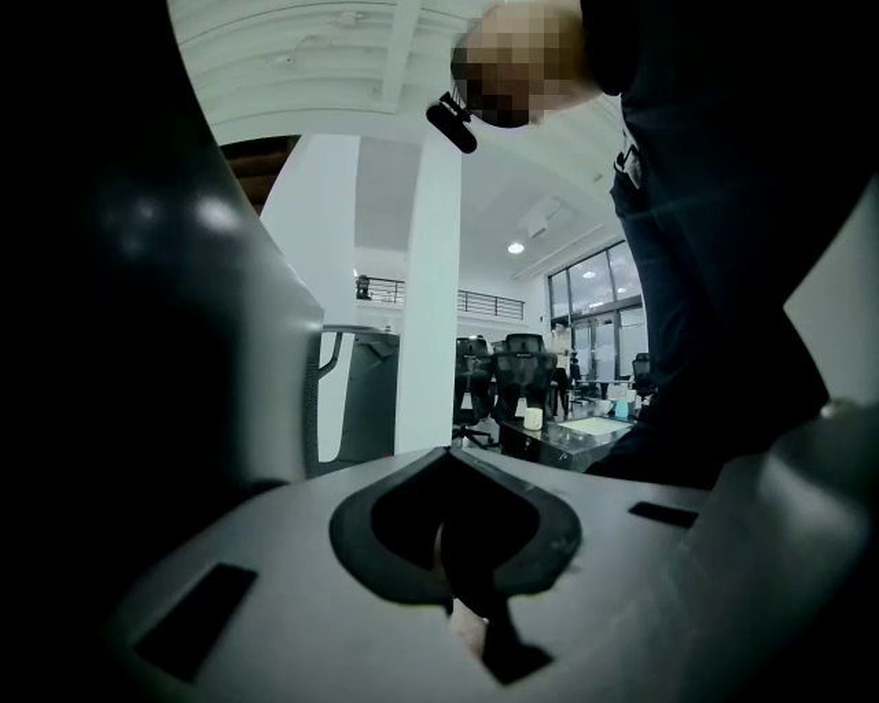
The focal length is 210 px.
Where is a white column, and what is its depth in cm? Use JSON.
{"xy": [426, 385], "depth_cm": 78.9}
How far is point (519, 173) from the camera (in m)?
1.332
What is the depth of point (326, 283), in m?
2.023
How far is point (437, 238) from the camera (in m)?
0.843
